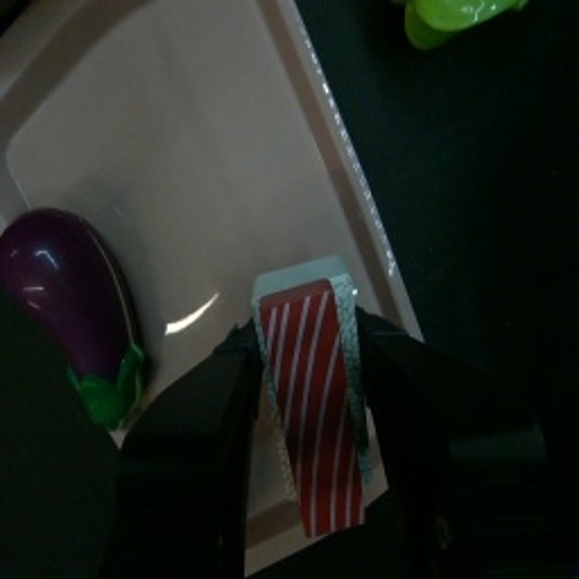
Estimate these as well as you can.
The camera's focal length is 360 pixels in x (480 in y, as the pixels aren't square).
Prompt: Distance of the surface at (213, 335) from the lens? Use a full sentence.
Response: The distance between the lens and the surface at (213, 335) is 168 millimetres.

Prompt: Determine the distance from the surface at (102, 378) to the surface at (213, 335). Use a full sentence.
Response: The surface at (102, 378) and the surface at (213, 335) are 48 millimetres apart.

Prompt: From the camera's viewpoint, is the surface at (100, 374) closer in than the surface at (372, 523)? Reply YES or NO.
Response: YES

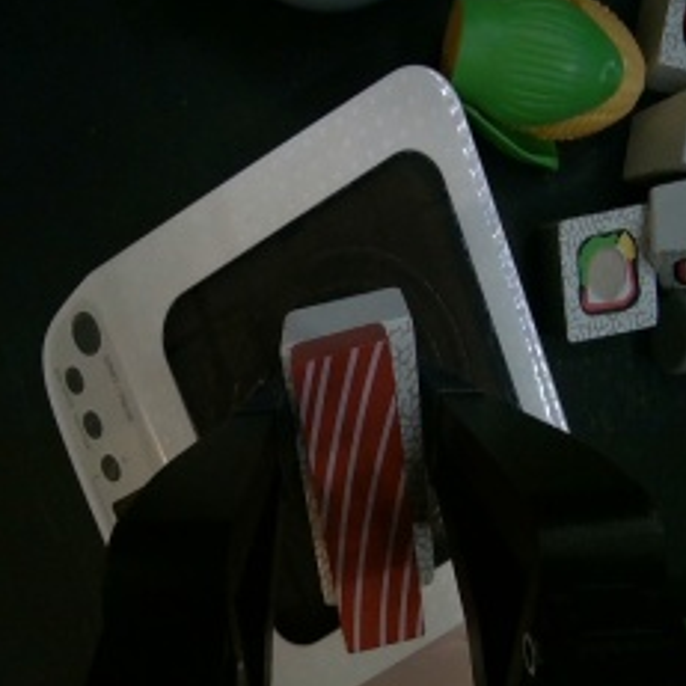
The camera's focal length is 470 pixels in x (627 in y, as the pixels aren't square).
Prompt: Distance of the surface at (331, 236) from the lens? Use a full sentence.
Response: The distance between the lens and the surface at (331, 236) is 175 millimetres.

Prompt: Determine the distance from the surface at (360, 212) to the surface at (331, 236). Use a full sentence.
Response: The surface at (360, 212) and the surface at (331, 236) are 13 millimetres apart.

